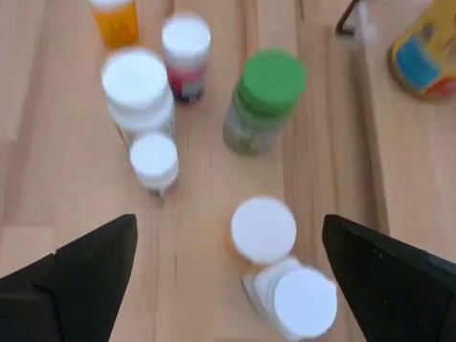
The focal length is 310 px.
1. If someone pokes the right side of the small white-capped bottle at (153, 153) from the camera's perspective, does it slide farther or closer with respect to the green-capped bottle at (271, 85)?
farther
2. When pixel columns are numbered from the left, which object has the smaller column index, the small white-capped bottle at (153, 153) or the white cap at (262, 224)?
the small white-capped bottle
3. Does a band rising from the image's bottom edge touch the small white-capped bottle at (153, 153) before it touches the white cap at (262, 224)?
no
